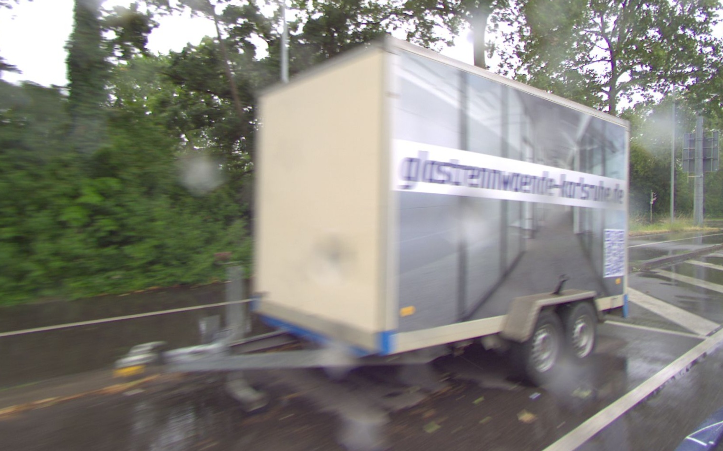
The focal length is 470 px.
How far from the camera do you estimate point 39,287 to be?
6486 millimetres

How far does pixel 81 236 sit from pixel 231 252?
4.58 m

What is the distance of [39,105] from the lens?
25.3ft

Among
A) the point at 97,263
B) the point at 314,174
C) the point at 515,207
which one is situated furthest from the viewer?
the point at 97,263

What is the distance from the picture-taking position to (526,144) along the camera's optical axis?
14.5 ft

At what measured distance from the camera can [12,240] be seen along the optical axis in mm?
7390

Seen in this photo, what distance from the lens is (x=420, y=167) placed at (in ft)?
11.5

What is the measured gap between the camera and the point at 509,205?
4.20 metres

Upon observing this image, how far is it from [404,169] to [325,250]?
3.19 ft

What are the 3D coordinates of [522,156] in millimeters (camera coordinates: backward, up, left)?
(-4369, 607, -1451)

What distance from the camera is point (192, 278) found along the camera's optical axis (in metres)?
7.69

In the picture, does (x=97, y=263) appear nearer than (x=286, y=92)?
No

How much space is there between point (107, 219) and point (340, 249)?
539 centimetres

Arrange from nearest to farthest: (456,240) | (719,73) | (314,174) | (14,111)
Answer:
(456,240), (314,174), (14,111), (719,73)

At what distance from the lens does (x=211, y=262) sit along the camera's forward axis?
25.1ft

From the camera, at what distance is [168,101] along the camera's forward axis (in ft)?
48.1

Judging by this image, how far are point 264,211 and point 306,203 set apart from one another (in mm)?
717

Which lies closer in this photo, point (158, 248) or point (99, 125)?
point (158, 248)

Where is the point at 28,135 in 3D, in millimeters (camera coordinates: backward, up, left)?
(-6897, 1343, 5184)

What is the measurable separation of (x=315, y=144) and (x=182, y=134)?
11483mm

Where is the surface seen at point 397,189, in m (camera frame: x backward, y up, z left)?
(-3.35, 0.25, -0.25)

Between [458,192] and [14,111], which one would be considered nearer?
[458,192]

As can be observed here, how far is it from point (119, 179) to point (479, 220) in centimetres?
705
